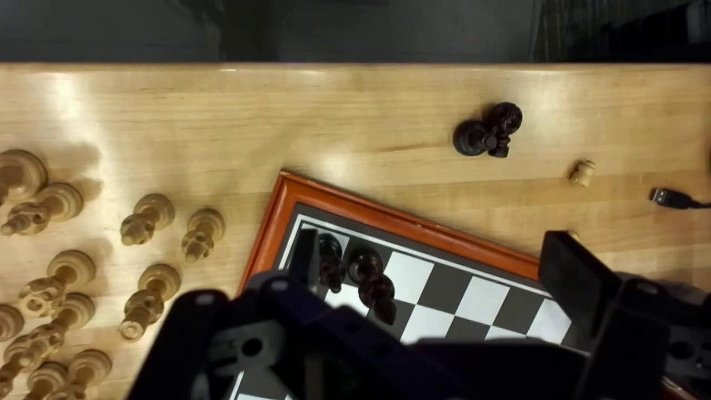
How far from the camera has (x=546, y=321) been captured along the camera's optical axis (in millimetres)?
391

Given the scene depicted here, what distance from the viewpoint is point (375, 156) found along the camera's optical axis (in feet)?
1.113

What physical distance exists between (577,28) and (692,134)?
92.4 cm

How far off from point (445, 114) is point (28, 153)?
1.027 feet

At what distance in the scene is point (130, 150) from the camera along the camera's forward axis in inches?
11.88

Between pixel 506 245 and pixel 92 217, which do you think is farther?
pixel 506 245

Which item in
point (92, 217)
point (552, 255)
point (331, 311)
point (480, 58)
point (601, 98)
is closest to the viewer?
point (331, 311)

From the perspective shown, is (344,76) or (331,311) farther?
(344,76)

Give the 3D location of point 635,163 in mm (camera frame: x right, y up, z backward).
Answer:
(267, 36, -390)

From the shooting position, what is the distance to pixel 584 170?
1.212 ft

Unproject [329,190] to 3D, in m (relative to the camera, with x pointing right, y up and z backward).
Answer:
(-0.021, 0.008, -0.323)

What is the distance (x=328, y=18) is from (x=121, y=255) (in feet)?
2.848

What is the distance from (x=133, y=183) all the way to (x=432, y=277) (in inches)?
9.96

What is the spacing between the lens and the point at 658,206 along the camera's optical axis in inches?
16.07

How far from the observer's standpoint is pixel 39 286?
26.5 cm

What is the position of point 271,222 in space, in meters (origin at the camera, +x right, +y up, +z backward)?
(-0.066, -0.018, -0.321)

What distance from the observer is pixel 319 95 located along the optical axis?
1.046 feet

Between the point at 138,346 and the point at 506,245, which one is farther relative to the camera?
the point at 506,245

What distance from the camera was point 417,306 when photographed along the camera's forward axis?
359 millimetres

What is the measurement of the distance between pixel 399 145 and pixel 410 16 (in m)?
0.851

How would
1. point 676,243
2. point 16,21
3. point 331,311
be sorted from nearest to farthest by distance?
point 331,311, point 676,243, point 16,21

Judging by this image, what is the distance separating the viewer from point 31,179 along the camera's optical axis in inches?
11.07

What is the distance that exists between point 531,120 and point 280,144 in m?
0.219
